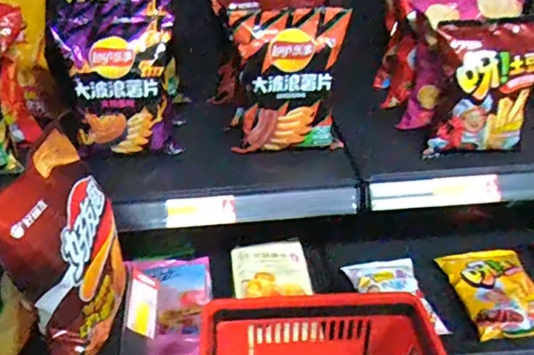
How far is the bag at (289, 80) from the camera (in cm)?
73.4
